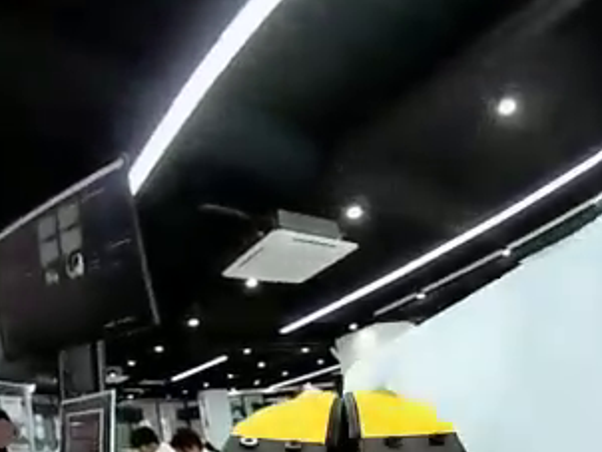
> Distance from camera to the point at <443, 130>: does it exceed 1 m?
yep
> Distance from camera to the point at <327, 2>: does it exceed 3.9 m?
nope
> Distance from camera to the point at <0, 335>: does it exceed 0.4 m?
yep
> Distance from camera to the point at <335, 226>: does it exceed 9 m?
nope
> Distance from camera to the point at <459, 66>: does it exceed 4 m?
nope
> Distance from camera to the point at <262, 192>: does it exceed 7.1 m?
nope
